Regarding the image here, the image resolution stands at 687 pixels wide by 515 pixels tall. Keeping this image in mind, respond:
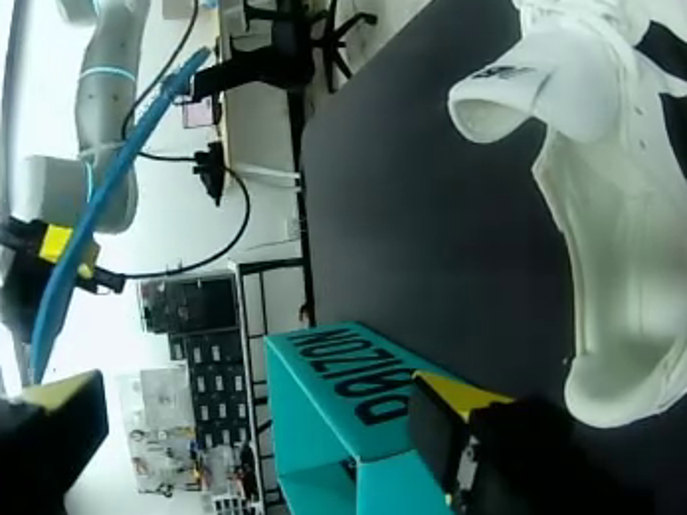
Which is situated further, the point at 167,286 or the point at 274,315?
the point at 274,315

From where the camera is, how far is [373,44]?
2.02 meters

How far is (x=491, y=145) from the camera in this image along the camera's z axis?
1.170ft

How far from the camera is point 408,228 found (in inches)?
20.47

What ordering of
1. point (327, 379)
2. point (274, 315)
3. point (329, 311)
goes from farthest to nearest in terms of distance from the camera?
point (274, 315), point (329, 311), point (327, 379)

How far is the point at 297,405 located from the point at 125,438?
118.16 inches

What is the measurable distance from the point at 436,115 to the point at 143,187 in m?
2.79

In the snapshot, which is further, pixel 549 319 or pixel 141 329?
pixel 141 329

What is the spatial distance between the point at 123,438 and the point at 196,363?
3.678ft

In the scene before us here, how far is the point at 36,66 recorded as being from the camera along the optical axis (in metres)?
2.33

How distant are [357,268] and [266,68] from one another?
1626 millimetres

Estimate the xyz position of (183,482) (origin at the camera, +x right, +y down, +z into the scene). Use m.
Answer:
(-1.273, 1.981, 3.043)

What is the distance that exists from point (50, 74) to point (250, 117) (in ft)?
5.43

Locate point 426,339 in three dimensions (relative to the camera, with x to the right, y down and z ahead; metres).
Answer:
(0.105, 0.100, 0.502)

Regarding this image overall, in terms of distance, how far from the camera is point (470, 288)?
414 millimetres

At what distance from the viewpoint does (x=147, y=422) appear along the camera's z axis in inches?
113.50

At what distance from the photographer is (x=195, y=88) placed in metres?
1.82

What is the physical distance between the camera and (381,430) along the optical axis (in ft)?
1.12

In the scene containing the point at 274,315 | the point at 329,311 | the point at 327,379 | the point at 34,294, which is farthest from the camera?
the point at 274,315

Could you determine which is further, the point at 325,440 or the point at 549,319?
the point at 325,440

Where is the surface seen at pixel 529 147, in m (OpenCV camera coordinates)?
(0.157, -0.085, 0.313)

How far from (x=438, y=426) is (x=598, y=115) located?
116mm

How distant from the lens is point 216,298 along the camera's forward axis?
2.67 m
